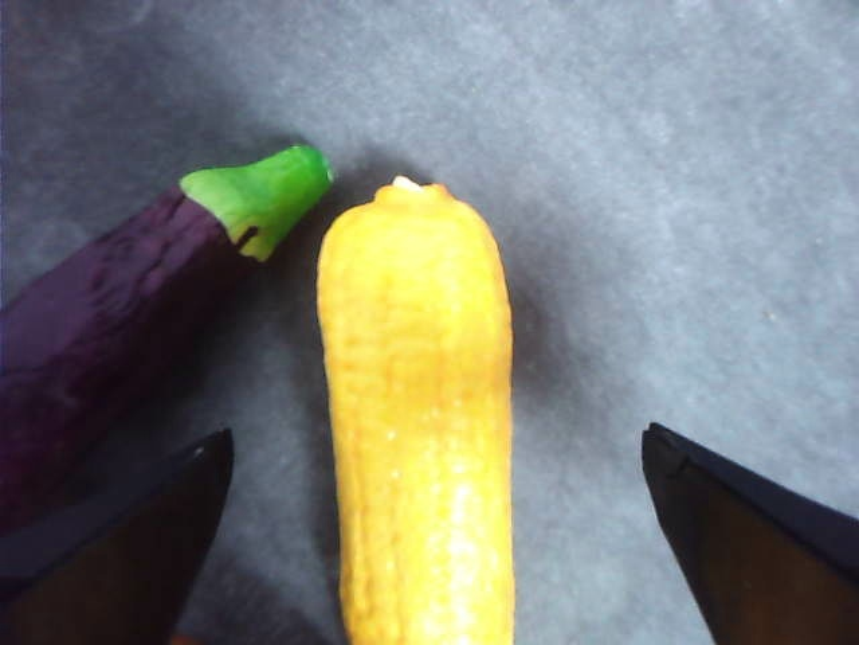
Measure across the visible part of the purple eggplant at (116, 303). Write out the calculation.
Physical size ≈ 3.2 cm
Endpoints: (66, 258), (176, 357)
Size in pixels = √((176 − 66)² + (357 − 258)²) = 148 px
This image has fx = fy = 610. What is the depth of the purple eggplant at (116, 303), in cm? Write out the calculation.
Depth = focal length × physical size / size in pixels = 610 × 3.2 / 148 = 13.2 cm
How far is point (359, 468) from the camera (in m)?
0.129
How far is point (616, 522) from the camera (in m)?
0.168
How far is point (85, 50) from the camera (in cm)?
15.6
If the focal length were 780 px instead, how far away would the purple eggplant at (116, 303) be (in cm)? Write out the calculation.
Depth = focal length × physical size / size in pixels = 780 × 3.2 / 148 = 16.9 cm
